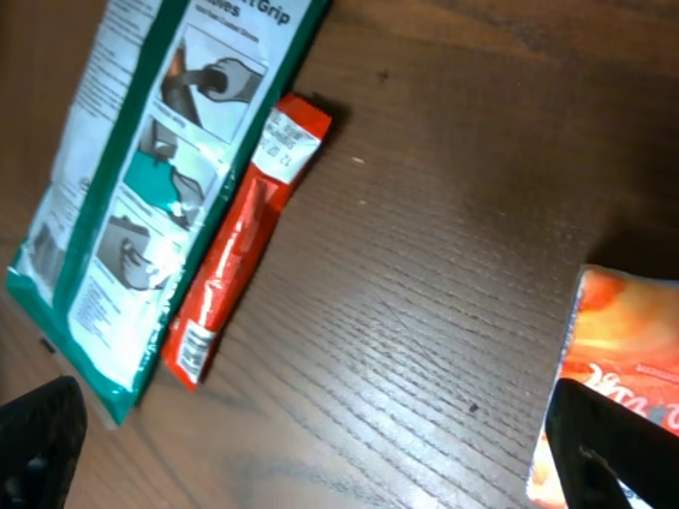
What's the move from fingertips to the red stick packet at pixel (297, 125), per gripper axis? Measure in cm. A rough figure will do.
1 left / 4 up / 13 forward
Please estimate the fingertips' distance from the mint-green packet at pixel (194, 58). Measure in cm. A rough figure will do. Digits only.
18
gap between jaw tips and the orange box at pixel (665, 348)? Measure in cm. A rough figure will do. Digits only.
10
